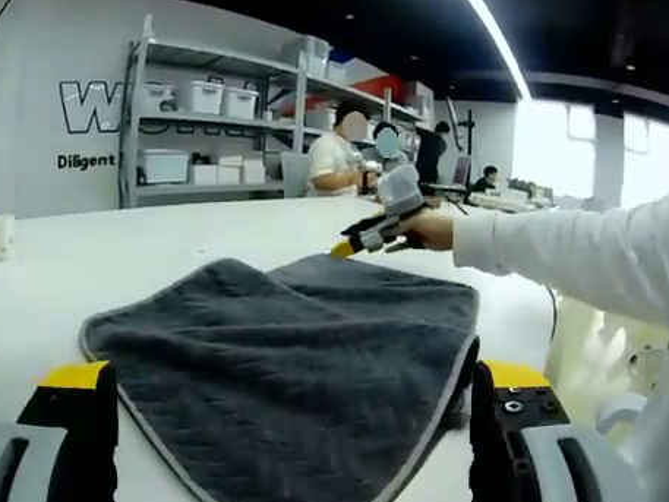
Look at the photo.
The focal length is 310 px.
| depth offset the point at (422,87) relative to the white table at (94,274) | 4.65 m. |
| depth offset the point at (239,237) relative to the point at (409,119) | -3.81 m. |
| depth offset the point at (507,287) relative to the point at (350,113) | -1.36 m. |
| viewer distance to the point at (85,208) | 1.97 m. |
